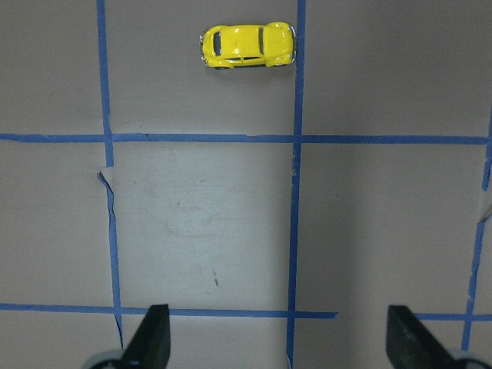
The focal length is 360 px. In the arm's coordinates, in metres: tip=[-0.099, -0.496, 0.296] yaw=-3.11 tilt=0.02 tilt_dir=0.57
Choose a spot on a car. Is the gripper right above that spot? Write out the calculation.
Car: pixel (248, 45)
Going straight down, the gripper lands at: (264, 200)
Error right in the image ≈ -0.015 m
Error up in the image ≈ 0.184 m
Image right, in the arm's axes = (cos(yaw), sin(yaw)) = (cos(-3.11), sin(-3.11)) = (-1.000, -0.032)
Image up, in the arm's axes = (-sin(yaw), cos(yaw)) = (0.032, -1.000)
Move = error right × image right + error up × image up = -0.015 × (-1.000, -0.032) + 0.184 × (0.032, -1.000) = (0.021, -0.184) m
Target = tip + move = (-0.099, -0.496) + (0.021, -0.184) = (-0.078, -0.680) m
Distance to move = √(0.021² + (-0.184)²) = 0.185 m
Lined up (within 0.02 m)? 0.185 ≥ 0.02, so no
